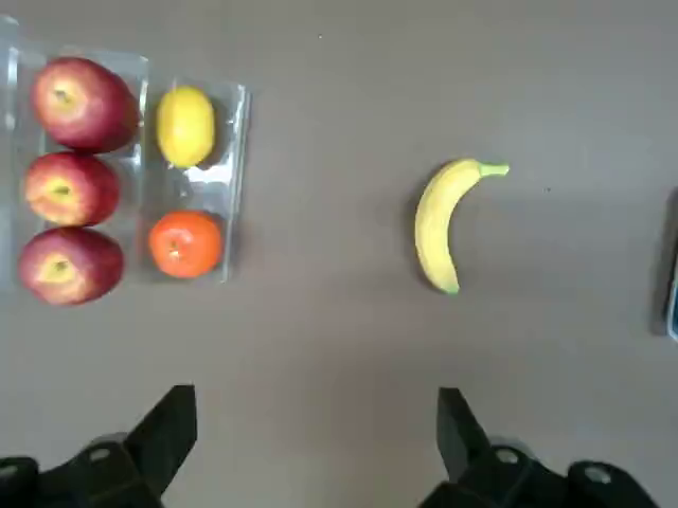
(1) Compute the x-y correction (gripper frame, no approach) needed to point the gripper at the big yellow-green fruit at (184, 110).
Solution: left: 15.8 cm, then up: 17.0 cm
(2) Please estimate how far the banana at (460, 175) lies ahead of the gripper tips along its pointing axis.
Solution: ~34.1 cm
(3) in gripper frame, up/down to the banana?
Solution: up: 10.8 cm
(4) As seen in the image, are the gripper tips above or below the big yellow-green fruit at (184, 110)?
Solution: below
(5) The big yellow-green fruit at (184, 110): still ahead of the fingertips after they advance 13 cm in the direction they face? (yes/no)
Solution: yes
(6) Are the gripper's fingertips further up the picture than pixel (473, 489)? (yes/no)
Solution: yes
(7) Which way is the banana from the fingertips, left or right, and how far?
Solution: right: 14.2 cm
